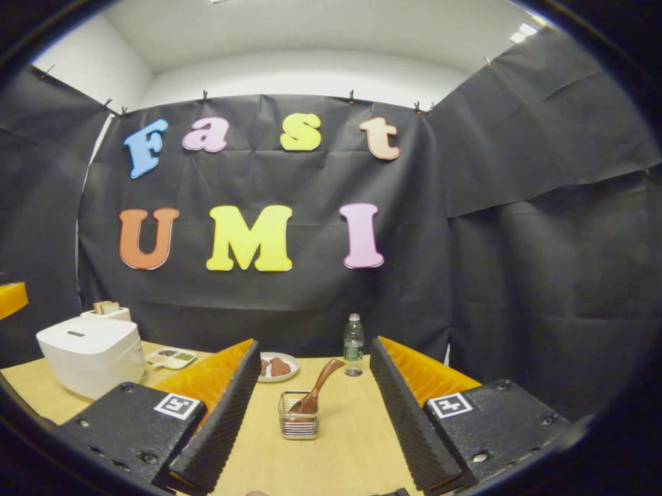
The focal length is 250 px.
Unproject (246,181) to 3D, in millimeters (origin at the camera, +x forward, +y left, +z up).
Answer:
(979, 360, 329)

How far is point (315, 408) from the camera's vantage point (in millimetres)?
360

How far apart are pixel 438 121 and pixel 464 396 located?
1.440m

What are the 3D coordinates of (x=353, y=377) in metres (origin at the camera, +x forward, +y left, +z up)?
(0.628, -0.074, -0.433)

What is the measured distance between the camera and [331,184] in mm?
1036

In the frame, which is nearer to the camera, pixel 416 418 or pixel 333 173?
pixel 416 418

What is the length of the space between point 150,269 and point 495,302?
1404 mm

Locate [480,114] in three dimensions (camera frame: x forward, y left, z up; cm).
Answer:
(78.1, -68.3, 66.8)

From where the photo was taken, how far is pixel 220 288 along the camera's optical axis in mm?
896

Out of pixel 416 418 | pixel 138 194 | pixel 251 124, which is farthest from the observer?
pixel 251 124

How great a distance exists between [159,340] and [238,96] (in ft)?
4.571

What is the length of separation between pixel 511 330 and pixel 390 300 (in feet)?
1.820

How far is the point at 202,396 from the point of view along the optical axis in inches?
2.87

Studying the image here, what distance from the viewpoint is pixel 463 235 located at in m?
0.994

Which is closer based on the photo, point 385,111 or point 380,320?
point 380,320

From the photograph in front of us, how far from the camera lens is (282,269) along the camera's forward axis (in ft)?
3.152

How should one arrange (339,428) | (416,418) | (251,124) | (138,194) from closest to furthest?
1. (416,418)
2. (339,428)
3. (138,194)
4. (251,124)

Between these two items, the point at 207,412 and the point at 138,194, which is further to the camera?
the point at 138,194

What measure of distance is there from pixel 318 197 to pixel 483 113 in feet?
2.921

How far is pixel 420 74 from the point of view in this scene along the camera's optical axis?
126.9 centimetres

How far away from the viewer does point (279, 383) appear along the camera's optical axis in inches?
22.83

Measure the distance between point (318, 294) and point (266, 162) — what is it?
68.0cm

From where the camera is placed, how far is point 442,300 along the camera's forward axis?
1035 mm
